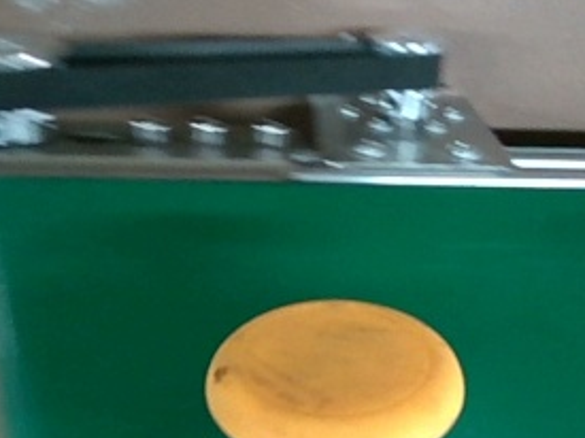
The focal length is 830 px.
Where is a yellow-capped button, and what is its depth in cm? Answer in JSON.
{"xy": [332, 390], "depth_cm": 12.0}
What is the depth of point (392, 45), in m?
0.22
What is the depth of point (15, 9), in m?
0.24
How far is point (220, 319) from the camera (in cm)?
21.1
